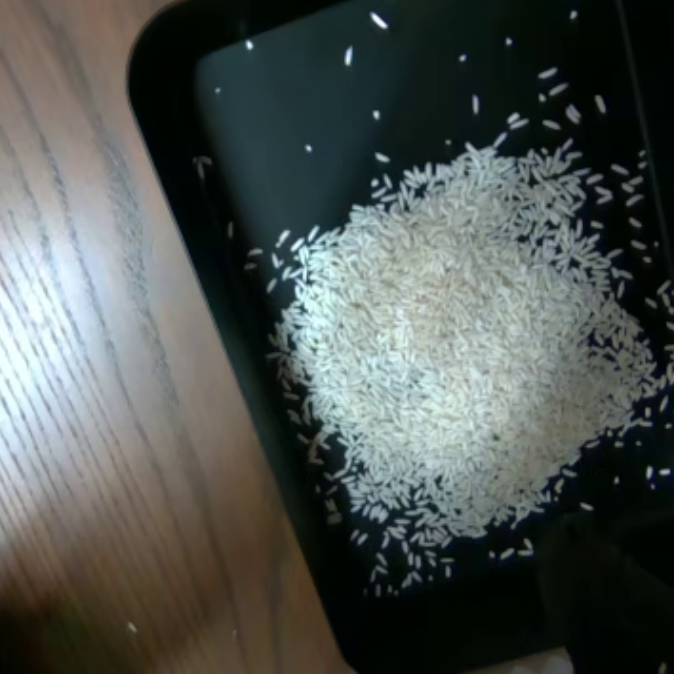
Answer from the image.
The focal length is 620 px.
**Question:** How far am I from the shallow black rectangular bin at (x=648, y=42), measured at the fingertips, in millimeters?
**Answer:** approx. 236 mm

